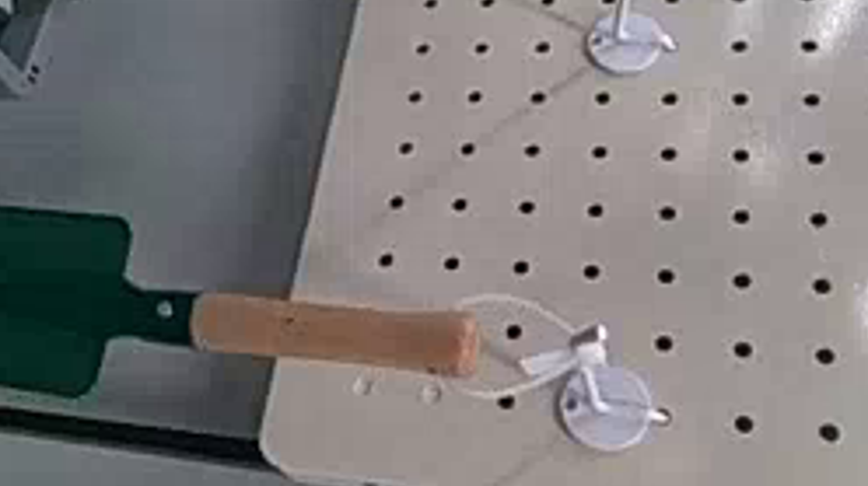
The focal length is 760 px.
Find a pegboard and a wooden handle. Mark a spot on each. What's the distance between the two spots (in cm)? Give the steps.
Pegboard: pixel (820, 201), depth ≈ 30.2 cm
Wooden handle: pixel (425, 340), depth ≈ 21.8 cm
Gap across the image ≈ 17.2 cm
Depth gap = 30.2 − 21.8 = 8.4 cm
Total distance = √(gap across the image² + depth gap²) = √(17.2² + 8.4²) = 19.1 cm
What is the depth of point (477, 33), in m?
0.367
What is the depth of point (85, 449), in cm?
36.6
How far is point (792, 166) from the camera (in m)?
0.310
